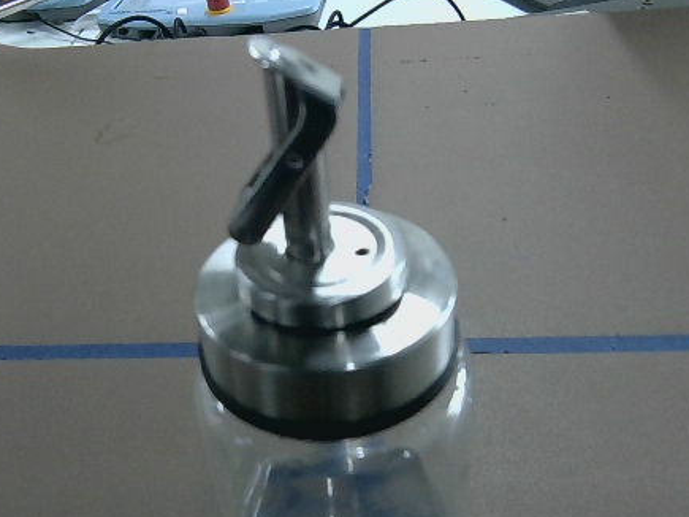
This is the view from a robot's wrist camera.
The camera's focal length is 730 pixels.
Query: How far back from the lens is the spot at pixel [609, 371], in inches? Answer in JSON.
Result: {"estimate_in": 13.4}
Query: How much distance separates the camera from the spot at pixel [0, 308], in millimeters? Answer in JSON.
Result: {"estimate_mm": 388}
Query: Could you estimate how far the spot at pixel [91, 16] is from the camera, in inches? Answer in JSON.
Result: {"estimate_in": 38.7}
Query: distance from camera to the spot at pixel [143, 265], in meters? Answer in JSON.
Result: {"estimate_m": 0.412}
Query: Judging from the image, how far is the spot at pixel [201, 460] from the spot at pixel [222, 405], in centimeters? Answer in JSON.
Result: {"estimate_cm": 18.3}
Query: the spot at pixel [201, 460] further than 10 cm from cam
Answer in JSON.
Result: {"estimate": true}
